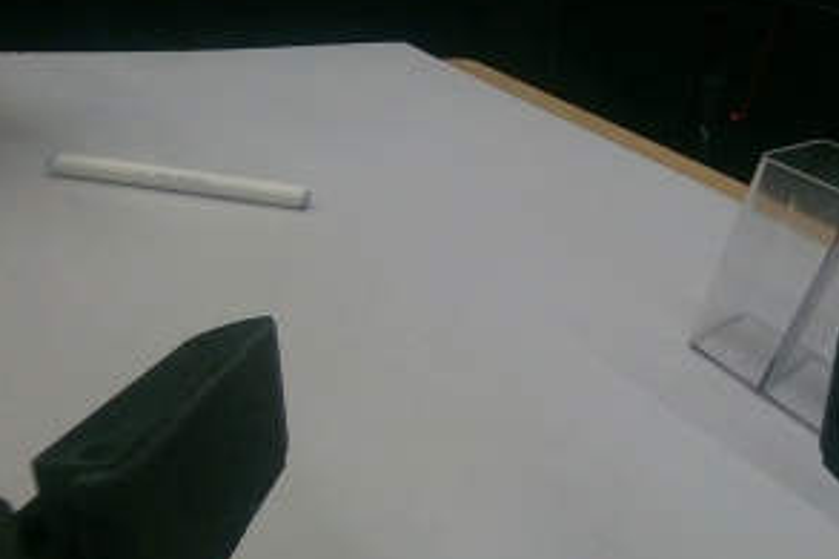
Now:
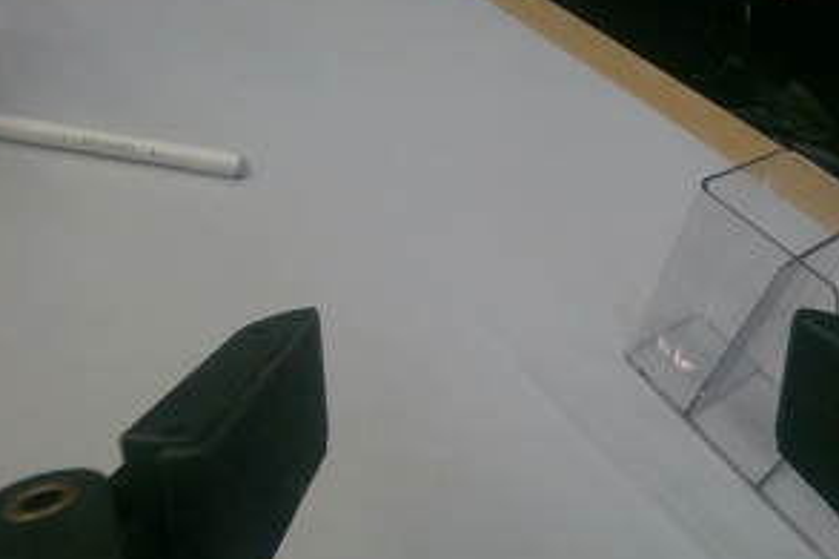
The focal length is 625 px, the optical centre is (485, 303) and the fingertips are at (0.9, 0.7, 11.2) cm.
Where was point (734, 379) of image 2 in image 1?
[796, 361]
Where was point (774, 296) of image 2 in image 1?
[829, 270]
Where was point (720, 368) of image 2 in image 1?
[780, 352]
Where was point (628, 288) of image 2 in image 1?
[677, 295]
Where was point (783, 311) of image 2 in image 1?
out of view
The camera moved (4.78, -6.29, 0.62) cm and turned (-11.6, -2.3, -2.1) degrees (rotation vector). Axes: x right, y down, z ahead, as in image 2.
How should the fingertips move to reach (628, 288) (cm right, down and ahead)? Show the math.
In image 1: (677, 295)
Lens distortion: small
Corrected for the turn = (677, 295) rotated by (11.6, 2.3, 2.1) degrees = (712, 173)
Disparity in y = 173 - 288 = -115 px
Pixels from centre = 173 - 303 = -130 px
Depth = (focal length · move down - pixels from centre · move ahead) / disparity = (625 · (-6.29) - (-130) · 0.62) / (-115) = (-3931.25 - (-80.6)) / (-115) = -3850.65 / (-115) = 33.5 cm
Right of the camera = (x - centre x) · depth / focal length = (628 - 485) · 33.5 / 625 = 7.7 cm
Down from the camera = (y - centre y) · depth / focal length = (288 - 303) · 33.5 / 625 = -0.8 cm
Offset = (right, down, depth) - fingertips = (7.7, -0.8, 33.5) - (0.9, 0.7, 11.2) = (6.8, -1.5, 22.3) cm
Between the fingers? no
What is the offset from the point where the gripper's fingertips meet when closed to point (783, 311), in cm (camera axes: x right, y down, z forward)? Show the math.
In image 1: out of view, so can't triangulate
Depth by eye ≈ 21.9 cm
Right of the camera = (x - centre x) · depth / focal length = (783 - 485) · 21.9 / 625 = 10.4 cm
Down from the camera = (y - centre y) · depth / focal length = (311 - 303) · 21.9 / 625 = 0.3 cm
Offset = (right, down, depth) - fingertips = (10.4, 0.3, 21.9) - (0.9, 0.7, 11.2) = (9.5, -0.4, 10.7) cm
Between the fingers? no
